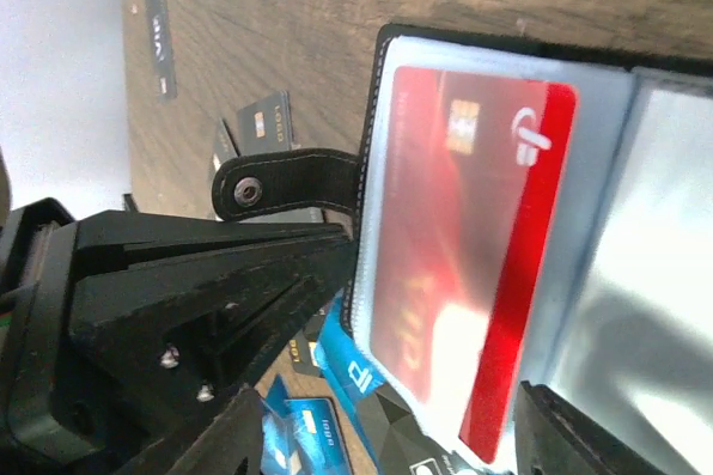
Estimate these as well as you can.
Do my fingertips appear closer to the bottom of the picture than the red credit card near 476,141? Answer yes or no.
Yes.
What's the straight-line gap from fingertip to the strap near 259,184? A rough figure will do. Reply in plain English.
The strap near 259,184 is located 8 cm from the end effector's fingertips.
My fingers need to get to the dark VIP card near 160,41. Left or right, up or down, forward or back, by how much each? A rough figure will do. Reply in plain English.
For the jaws to reach the dark VIP card near 160,41, they need to travel 16 cm left, 6 cm up and 29 cm forward.
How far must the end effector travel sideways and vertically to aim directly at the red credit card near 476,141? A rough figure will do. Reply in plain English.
Relative to where the gripper currently aims, the red credit card near 476,141 lies 2 cm right and 5 cm up.
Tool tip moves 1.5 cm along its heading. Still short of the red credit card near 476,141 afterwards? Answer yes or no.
yes
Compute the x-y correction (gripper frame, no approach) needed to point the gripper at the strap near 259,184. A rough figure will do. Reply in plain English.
Aligning the claw with the strap near 259,184 in the end effector's frame takes 4 cm left and 3 cm up.
